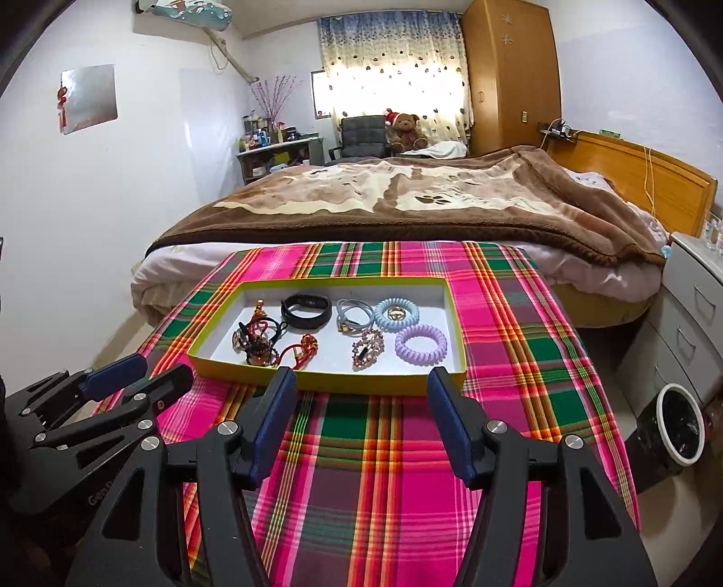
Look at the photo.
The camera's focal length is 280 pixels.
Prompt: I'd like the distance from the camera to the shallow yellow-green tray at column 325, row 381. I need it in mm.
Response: 233 millimeters.

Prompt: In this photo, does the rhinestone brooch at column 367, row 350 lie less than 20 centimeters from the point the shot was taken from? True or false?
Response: False.

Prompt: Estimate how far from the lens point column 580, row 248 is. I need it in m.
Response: 0.513 meters.

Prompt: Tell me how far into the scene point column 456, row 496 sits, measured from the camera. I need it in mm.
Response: 155 millimeters.

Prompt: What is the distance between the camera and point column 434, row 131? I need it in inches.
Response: 86.8 inches.

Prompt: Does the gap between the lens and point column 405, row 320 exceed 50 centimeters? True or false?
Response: False.

